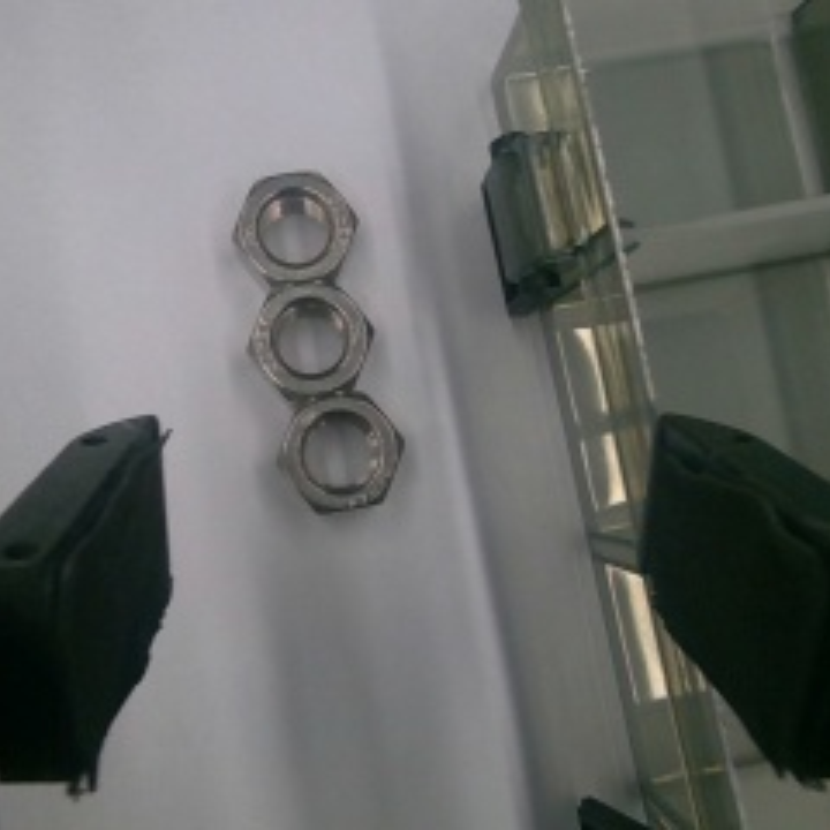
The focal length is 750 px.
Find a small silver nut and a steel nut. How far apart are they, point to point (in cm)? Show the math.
Small silver nut: pixel (292, 195), depth ≈ 14.3 cm
Steel nut: pixel (309, 299), depth ≈ 14.0 cm
Gap in the image plane ≈ 2.1 cm
Depth gap = 14.3 − 14.0 = 0.3 cm
Total distance = √(gap in the image plane² + depth gap²) = √(2.1² + 0.3²) = 2.1 cm
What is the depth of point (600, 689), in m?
0.15
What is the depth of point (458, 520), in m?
0.15
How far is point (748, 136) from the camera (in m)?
0.15
